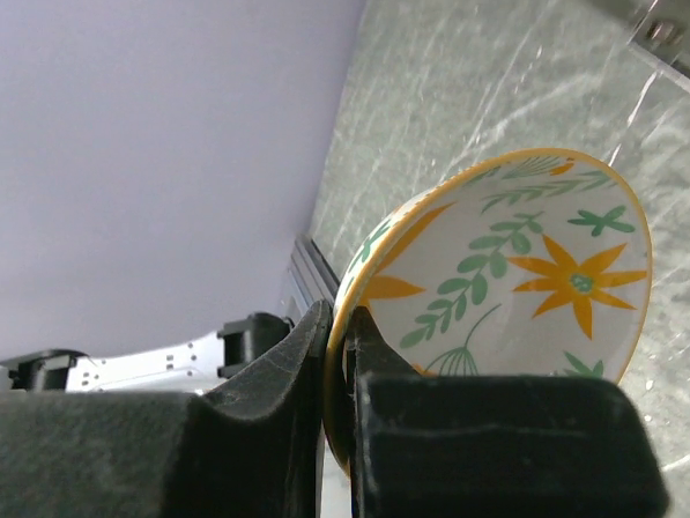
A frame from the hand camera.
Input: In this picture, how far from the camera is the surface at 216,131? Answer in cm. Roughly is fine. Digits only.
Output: 70
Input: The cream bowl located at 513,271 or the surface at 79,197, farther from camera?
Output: surface at 79,197
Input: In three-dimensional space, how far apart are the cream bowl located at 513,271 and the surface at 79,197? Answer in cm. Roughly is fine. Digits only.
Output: 70
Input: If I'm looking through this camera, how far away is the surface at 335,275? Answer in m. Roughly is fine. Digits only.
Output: 0.66
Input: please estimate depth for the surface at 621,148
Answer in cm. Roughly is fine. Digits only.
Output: 27
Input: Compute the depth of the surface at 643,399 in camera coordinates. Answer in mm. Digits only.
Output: 242
